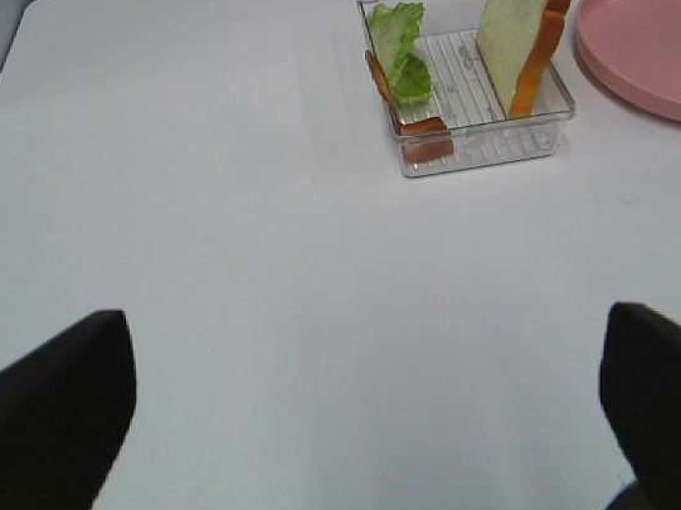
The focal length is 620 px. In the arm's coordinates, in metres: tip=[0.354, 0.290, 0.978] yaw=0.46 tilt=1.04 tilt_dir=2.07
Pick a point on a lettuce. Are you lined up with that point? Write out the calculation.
Lettuce: pixel (392, 25)
Going straight down, the gripper lands: below the picture
Error right in the picture ≈ 0.013 m
Error up in the picture ≈ 0.378 m
Picture right, in the arm's axes = (cos(yaw), sin(yaw)) = (cos(0.46), sin(0.46)) = (0.896, 0.444)
Picture up, in the arm's axes = (-sin(yaw), cos(yaw)) = (-0.444, 0.896)
Move = error right * picture right + error up * picture up = 0.013 * (0.896, 0.444) + 0.378 * (-0.444, 0.896) = (-0.156, 0.344) m
Target = tip + move = (0.354, 0.290) + (-0.156, 0.344) = (0.198, 0.634) m
Distance to move = sqrt((-0.156)^2 + 0.344^2) = 0.378 m
Lined up (within 0.02 m)? 0.378 >= 0.02, so no
